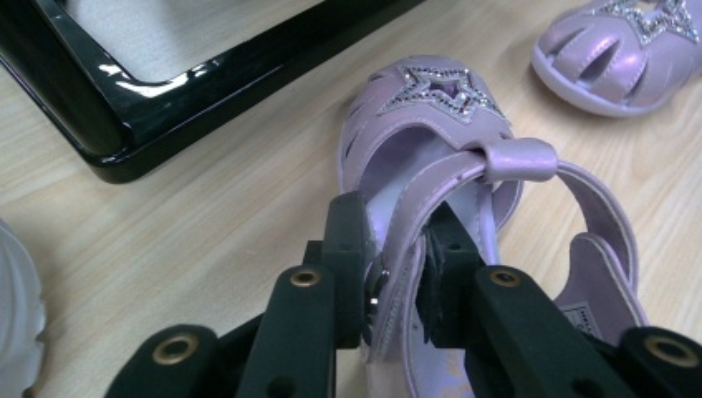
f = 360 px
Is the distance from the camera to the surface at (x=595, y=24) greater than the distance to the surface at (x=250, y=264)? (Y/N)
Y
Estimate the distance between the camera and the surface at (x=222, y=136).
Around 171 mm
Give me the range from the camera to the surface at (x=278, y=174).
Around 164 mm
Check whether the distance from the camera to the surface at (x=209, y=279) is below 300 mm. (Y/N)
Y
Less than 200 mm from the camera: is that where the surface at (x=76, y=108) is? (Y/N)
Y
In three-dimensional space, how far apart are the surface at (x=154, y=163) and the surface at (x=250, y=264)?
Around 64 mm
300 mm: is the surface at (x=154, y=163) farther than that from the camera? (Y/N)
N
